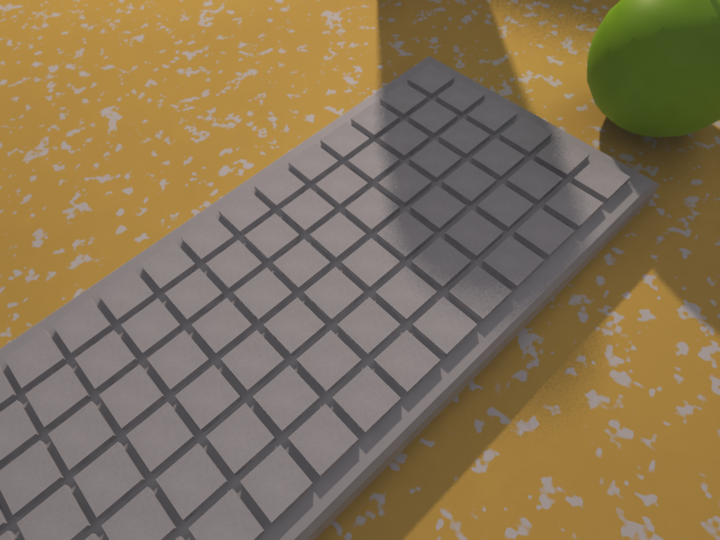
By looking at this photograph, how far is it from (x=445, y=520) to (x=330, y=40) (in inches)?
10.29

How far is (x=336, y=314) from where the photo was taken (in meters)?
0.192

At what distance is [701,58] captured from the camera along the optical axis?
0.202 metres

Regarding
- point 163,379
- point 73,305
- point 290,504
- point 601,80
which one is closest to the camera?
point 290,504

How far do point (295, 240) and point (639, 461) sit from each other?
145 millimetres

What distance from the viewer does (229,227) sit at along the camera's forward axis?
222mm

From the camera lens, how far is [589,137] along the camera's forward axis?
0.253 m

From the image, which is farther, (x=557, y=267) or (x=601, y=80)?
(x=601, y=80)

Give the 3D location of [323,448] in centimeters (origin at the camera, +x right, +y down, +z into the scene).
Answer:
(-1.1, 5.6, 16.6)

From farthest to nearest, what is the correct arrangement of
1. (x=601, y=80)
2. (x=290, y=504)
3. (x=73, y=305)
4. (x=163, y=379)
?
1. (x=601, y=80)
2. (x=73, y=305)
3. (x=163, y=379)
4. (x=290, y=504)

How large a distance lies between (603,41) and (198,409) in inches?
8.61

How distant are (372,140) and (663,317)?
0.460 ft

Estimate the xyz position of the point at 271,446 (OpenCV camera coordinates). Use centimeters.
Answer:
(-2.8, 5.7, 17.1)

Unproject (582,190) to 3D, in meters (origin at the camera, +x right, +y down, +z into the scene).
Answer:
(0.090, -0.032, 0.214)

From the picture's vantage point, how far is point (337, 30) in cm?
31.6

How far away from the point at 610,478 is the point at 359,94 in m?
0.212

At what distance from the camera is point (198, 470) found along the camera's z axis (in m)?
0.166

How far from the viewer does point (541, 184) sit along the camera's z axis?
21.8cm

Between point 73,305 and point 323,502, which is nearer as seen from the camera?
point 323,502

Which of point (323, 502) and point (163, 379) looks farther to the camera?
point (163, 379)

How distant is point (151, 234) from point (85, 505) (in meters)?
0.117

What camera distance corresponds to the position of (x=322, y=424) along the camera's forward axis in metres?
0.170

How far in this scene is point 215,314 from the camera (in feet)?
0.642
